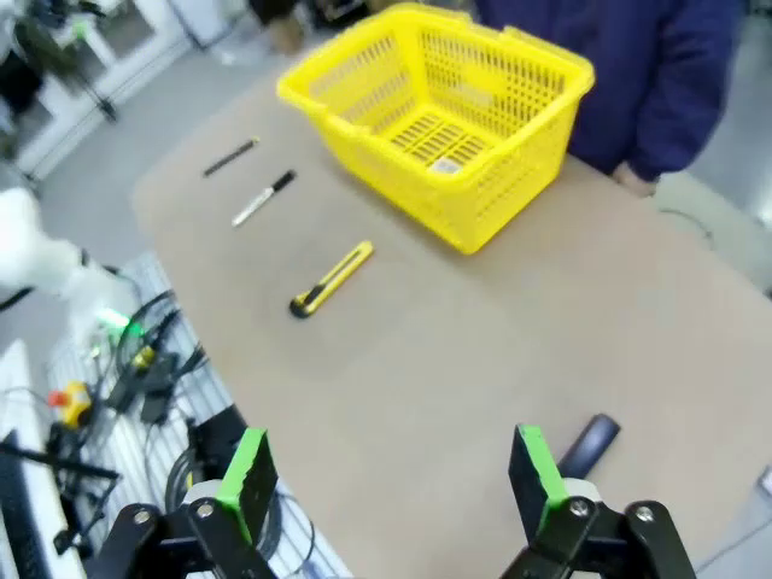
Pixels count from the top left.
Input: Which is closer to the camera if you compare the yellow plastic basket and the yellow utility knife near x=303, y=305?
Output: The yellow utility knife, by the look of it.
